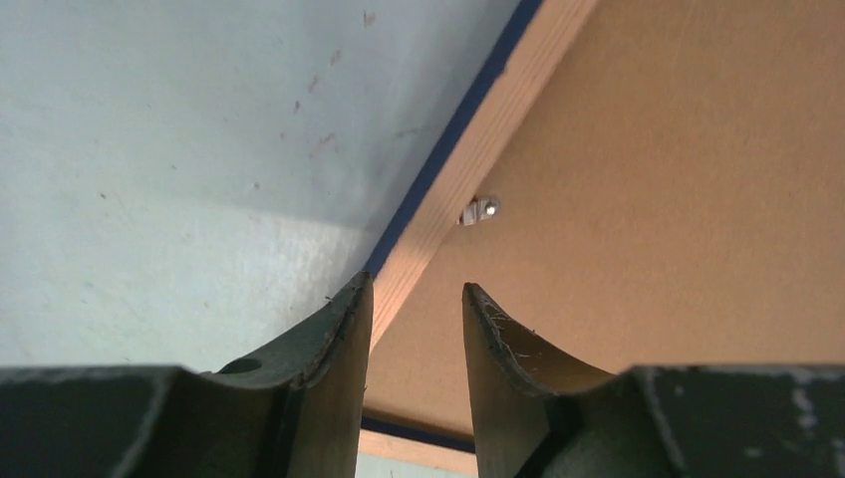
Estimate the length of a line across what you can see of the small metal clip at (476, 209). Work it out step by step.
Real span ≈ 1.7 cm
Endpoints: (460, 215), (500, 201)
Span in the image = √((500 - 460)² + (215 - 201)²) = 42 px
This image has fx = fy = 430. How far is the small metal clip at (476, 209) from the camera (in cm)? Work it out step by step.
Depth = focal length × real span / span in the image = 430 × 1.7 / 42 = 17.4 cm
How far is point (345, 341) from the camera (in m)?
0.09
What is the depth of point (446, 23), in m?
0.14
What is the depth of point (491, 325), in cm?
9.7
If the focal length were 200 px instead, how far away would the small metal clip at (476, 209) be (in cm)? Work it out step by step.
Depth = focal length × real span / span in the image = 200 × 1.7 / 42 = 8.1 cm
